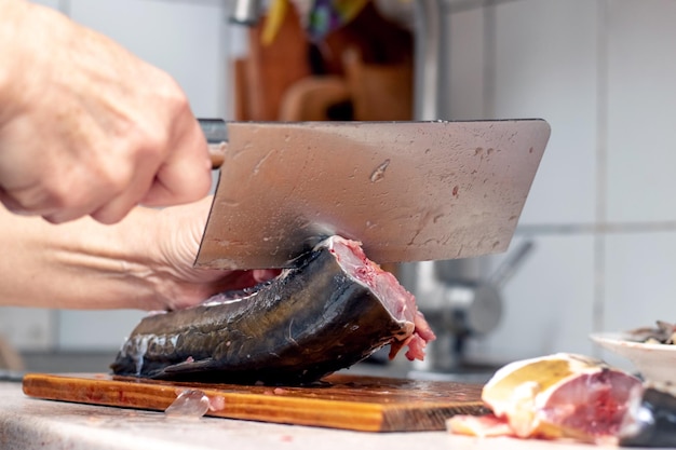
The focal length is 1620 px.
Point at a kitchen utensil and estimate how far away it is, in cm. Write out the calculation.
Position in the image: (282, 399)
Opposite edges: (26, 390), (483, 409)
Apparent size = √((483 − 26)² + (409 − 390)²) = 457 px
Physical size ≈ 25.4 cm
Distance = focal length × physical size ÷ apparent size = 1620 × 25.4 ÷ 457 = 90.0 cm
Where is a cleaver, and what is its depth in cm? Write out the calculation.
Position in the image: (366, 187)
Opposite edges: (214, 200), (535, 174)
Apparent size = √((535 − 214)² + (200 − 174)²) = 322 px
Physical size ≈ 19.1 cm
Distance = focal length × physical size ÷ apparent size = 1620 × 19.1 ÷ 322 = 96.1 cm
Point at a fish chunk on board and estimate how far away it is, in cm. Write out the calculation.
Position in the image: (284, 325)
Opposite edges: (113, 362), (414, 299)
Apparent size = √((414 − 113)² + (362 − 299)²) = 308 px
Physical size ≈ 18.2 cm
Distance = focal length × physical size ÷ apparent size = 1620 × 18.2 ÷ 308 = 95.7 cm
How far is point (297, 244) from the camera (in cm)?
97.8
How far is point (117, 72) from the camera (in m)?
0.782
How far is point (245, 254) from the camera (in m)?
0.964
